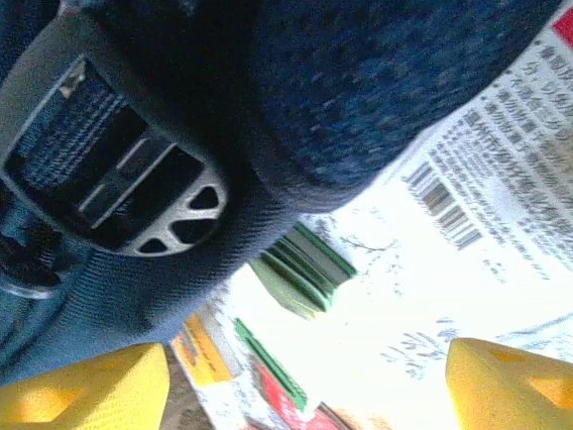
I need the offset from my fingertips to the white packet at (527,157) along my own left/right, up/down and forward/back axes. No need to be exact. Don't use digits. Right by six centimetres, up by four centimetres, forward by three centimetres
